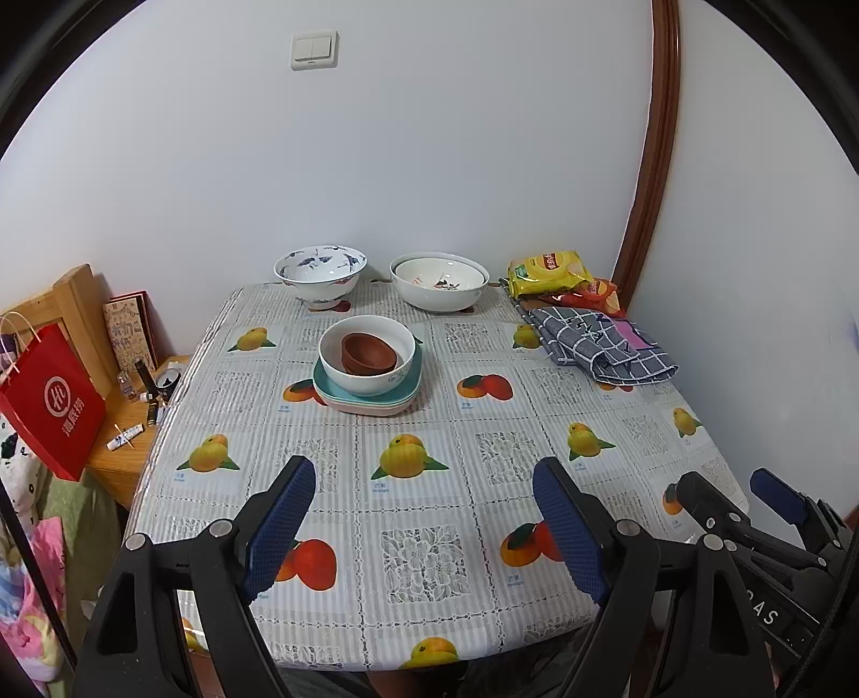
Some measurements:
Let's figure out how wide the wide white bowl @ (377,326) is. Answer in millimetres. No need to be exact.

The estimated width of the wide white bowl @ (377,326) is 119 millimeters.

Quick check: how far is the small brown bowl @ (374,352) from the wide white bowl @ (377,326) in millimetres? No need to be exact.

distance from the small brown bowl @ (374,352) to the wide white bowl @ (377,326) is roughly 43 millimeters

How far from the camera would you say the small brown bowl @ (374,352) is in millimetres? No need to be exact.

The camera is separated from the small brown bowl @ (374,352) by 432 millimeters.

ok so the wide white bowl @ (377,326) and the blue-patterned bowl @ (326,284), which one is further away from the camera in this shot

Of the wide white bowl @ (377,326) and the blue-patterned bowl @ (326,284), the one farther from the camera is the blue-patterned bowl.

The grey checked cloth @ (574,335) is how far from the camera in millimetres? No need to be exact.

In this image, the depth of the grey checked cloth @ (574,335) is roughly 501 millimeters.

